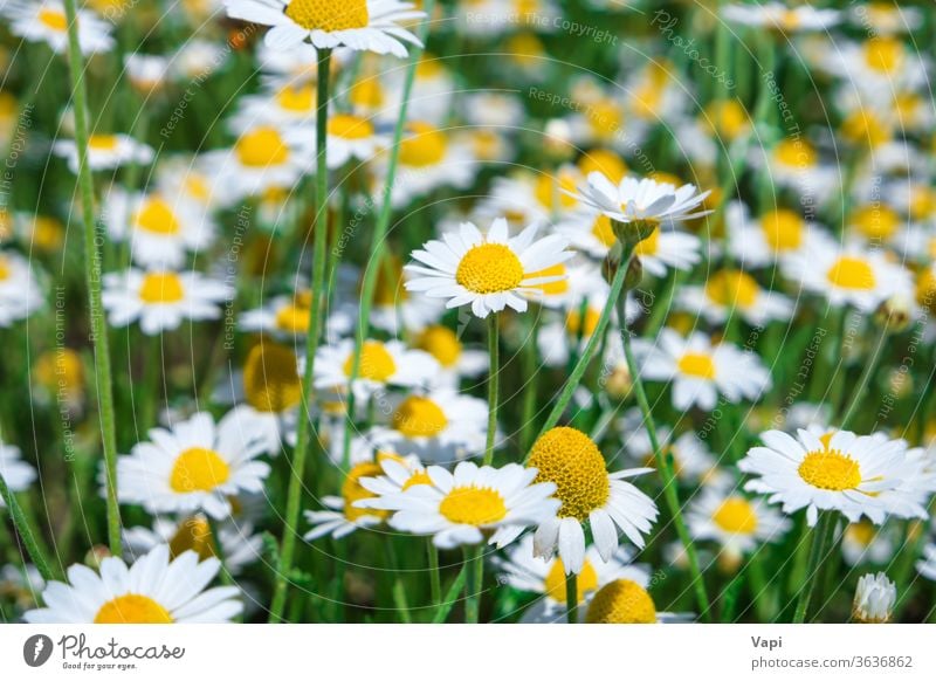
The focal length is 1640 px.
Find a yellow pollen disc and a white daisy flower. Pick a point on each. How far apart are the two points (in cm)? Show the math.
Yellow pollen disc: pixel (572, 470), depth ≈ 24.4 cm
White daisy flower: pixel (140, 593), depth ≈ 25.6 cm
Offset in the image plane ≈ 7.0 cm
Depth offset = 25.6 - 24.4 = 1.2 cm
Straight-line distance = √(offset in the image plane² + depth offset²) = √(7.0² + 1.2²) = 7.1 cm
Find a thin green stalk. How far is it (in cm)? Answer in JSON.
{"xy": [310, 346], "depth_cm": 26.7}
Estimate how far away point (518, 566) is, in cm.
28.1
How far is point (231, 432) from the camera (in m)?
0.298
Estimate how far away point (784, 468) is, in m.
0.255
